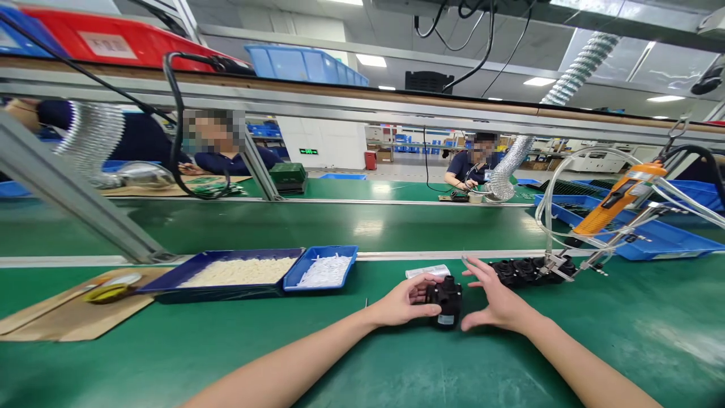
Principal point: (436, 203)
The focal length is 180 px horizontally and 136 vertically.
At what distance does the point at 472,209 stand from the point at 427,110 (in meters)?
0.766

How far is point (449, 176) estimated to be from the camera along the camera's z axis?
1.311 metres

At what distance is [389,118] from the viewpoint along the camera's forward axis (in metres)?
0.338

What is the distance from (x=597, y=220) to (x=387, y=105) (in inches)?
18.50

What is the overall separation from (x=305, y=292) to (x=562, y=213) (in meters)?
1.033

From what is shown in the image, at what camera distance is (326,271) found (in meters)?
0.447

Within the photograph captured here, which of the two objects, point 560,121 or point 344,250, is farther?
point 344,250

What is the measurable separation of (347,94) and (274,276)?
1.778 feet

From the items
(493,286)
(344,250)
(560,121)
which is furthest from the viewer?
(344,250)

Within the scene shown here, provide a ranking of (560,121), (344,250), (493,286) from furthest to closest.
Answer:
(344,250)
(560,121)
(493,286)

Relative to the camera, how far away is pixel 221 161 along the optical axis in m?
1.212

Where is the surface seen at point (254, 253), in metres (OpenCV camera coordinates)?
(-0.473, 0.172, 0.462)

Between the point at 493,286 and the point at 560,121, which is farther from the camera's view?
the point at 560,121

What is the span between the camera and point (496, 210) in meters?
1.027

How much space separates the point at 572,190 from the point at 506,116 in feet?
3.652

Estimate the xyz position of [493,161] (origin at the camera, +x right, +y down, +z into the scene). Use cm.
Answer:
(45.2, -44.3, 138.4)

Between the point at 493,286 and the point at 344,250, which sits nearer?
the point at 493,286

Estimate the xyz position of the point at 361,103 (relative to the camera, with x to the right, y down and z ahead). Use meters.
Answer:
(-0.131, -0.234, 0.312)

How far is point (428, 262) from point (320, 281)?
0.269 meters

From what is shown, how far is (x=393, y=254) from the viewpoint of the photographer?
0.542 metres

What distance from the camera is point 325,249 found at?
495 mm

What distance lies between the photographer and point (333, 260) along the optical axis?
0.476m

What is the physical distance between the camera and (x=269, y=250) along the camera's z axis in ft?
1.525
